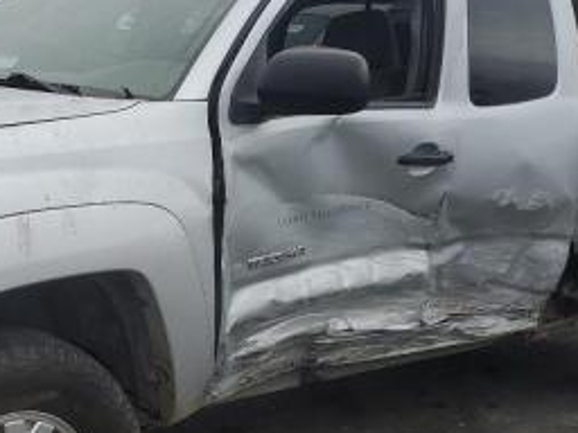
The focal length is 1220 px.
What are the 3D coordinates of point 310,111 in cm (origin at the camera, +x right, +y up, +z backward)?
(5, 28, -329)

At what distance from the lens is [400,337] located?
3.95 m

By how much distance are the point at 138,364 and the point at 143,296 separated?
0.77 feet

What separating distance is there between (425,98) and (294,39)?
19.3 inches

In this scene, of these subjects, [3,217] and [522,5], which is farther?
[522,5]

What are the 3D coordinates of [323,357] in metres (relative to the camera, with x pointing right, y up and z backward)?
(0.10, -0.42, -3.70)

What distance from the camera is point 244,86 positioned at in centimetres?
338

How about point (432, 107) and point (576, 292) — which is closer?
point (432, 107)

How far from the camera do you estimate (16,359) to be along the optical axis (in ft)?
8.94

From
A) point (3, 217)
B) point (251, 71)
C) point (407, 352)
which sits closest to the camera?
point (3, 217)

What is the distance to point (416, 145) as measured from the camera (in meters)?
3.85

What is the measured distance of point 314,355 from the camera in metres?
3.67

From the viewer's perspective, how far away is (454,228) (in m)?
4.03

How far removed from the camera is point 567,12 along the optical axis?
4755mm

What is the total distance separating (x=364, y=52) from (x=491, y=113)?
463mm

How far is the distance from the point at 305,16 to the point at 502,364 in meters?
2.55

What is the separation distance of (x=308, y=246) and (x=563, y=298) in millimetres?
1554

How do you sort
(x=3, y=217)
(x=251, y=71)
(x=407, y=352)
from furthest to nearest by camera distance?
(x=407, y=352) > (x=251, y=71) > (x=3, y=217)

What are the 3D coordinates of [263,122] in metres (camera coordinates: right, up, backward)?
(-0.07, 0.26, -3.39)

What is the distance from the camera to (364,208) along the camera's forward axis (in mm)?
3704

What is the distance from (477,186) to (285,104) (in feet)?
3.38

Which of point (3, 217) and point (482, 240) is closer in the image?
point (3, 217)

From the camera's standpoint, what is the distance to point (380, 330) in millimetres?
3843
